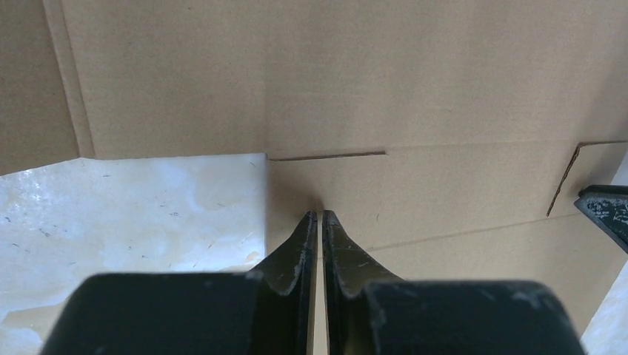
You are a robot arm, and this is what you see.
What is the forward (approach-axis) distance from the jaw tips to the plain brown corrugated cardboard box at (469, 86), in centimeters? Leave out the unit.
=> 5.0
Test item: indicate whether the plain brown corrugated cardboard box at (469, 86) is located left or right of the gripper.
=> right
